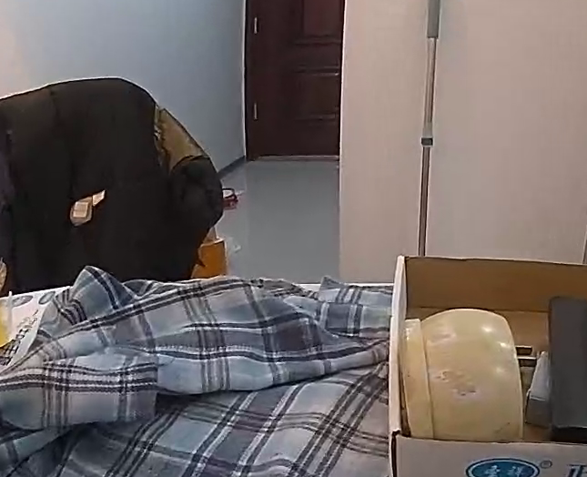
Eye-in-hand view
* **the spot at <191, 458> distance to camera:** 270 millimetres.
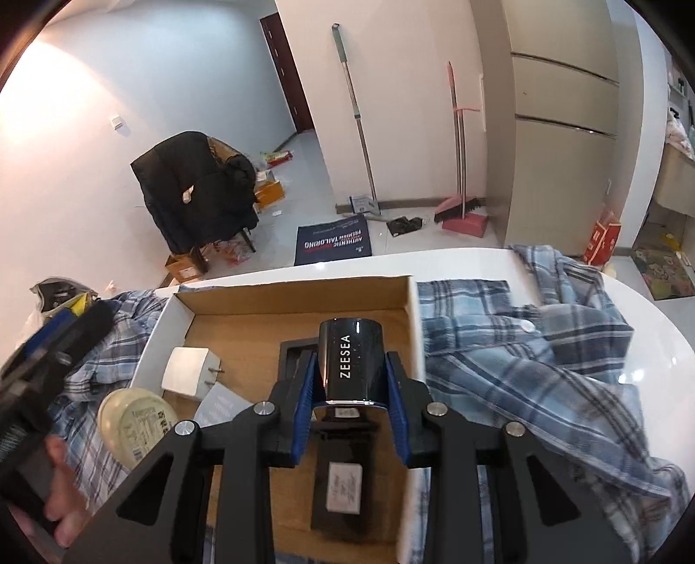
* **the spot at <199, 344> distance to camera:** 239 millimetres.
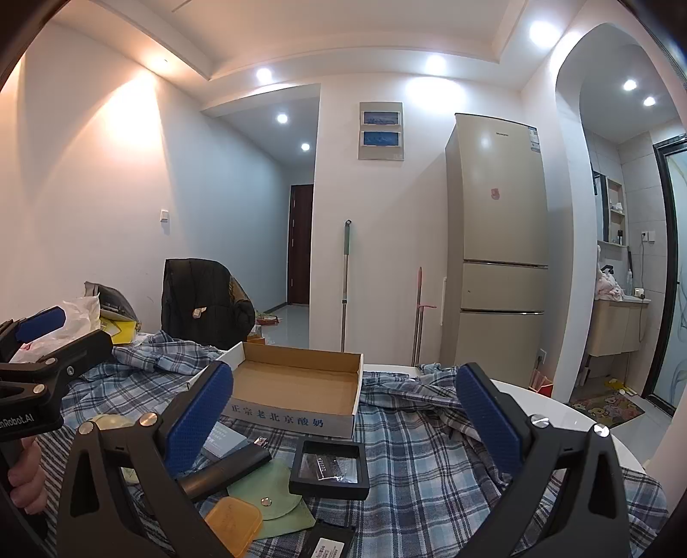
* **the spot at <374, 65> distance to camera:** 1510 millimetres.
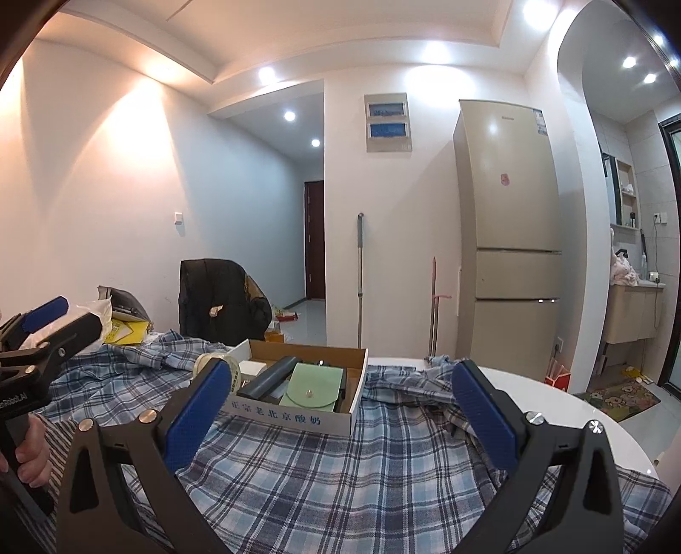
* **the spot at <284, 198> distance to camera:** 3926 millimetres.
